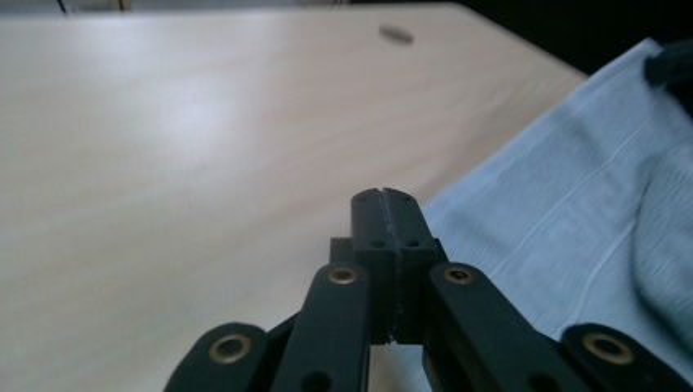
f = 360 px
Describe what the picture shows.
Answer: A closed black gripper is held over a pale tabletop with a light blue cloth on the right and a small dark oval thing near the far edge.
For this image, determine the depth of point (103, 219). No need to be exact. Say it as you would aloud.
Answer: nineteen centimetres
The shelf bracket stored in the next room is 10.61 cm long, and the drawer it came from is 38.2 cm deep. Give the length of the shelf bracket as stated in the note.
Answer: The shelf bracket is 10.61 cm long.
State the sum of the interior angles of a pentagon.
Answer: The interior angles of a pentagon add up to 540 degrees.
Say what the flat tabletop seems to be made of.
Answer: Light wood or wood laminate
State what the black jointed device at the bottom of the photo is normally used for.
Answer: It is used for gripping and picking up objects.
